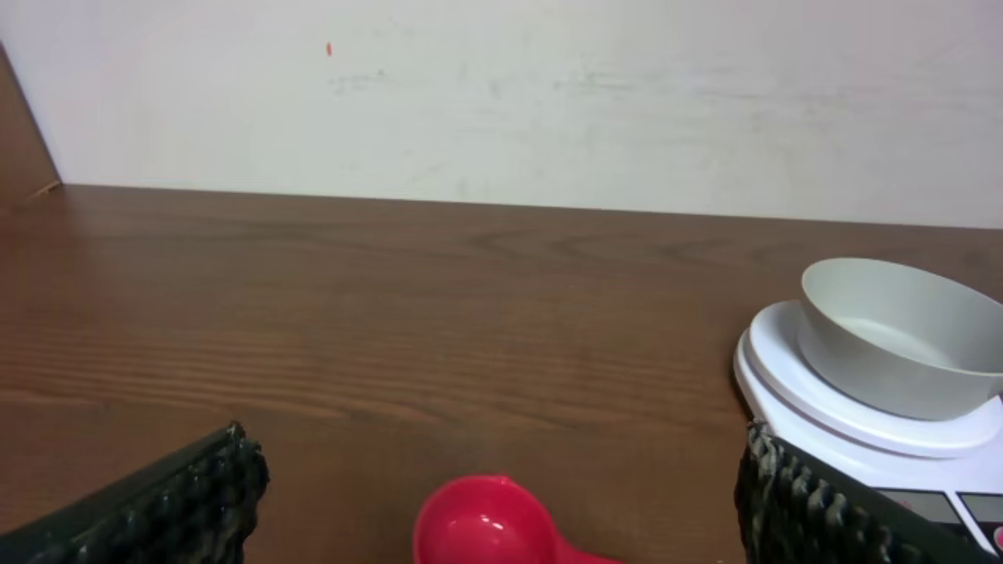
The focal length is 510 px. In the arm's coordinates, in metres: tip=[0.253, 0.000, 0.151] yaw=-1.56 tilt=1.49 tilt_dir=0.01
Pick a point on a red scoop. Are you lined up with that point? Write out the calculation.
Red scoop: pixel (489, 530)
Spot straight below the gripper: below the picture
Gap right in the picture ≈ -0.003 m
Gap up in the picture ≈ 0.084 m
Picture right, in the arm's axes = (cos(yaw), sin(yaw)) = (cos(-1.56), sin(-1.56)) = (0.011, -1.000)
Picture up, in the arm's axes = (-sin(yaw), cos(yaw)) = (1.000, 0.011)
Move = gap right × picture right + gap up × picture up = -0.003 × (0.011, -1.000) + 0.084 × (1.000, 0.011) = (0.084, 0.004) m
Goal = tip + move = (0.253, 0.000) + (0.084, 0.004) = (0.337, 0.004) m
Length of the move = √(0.084² + 0.004²) = 0.084 m
Lined up (within 0.02 m)? 0.084 ≥ 0.02, so no
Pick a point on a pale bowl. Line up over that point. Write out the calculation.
Pale bowl: pixel (900, 336)
Spot straight below the gripper: below the picture
Gap right in the picture ≈ 0.272 m
Gap up in the picture ≈ 0.213 m
Picture right, in the arm's axes = (cos(yaw), sin(yaw)) = (cos(-1.56), sin(-1.56)) = (0.011, -1.000)
Picture up, in the arm's axes = (-sin(yaw), cos(yaw)) = (1.000, 0.011)
Move = gap right × picture right + gap up × picture up = 0.272 × (0.011, -1.000) + 0.213 × (1.000, 0.011) = (0.216, -0.270) m
Goal = tip + move = (0.253, 0.000) + (0.216, -0.270) = (0.469, -0.270) m
Length of the move = √(0.216² + (-0.270)²) = 0.346 m
Lined up before moving (within 0.02 m)? 0.346 ≥ 0.02, so no
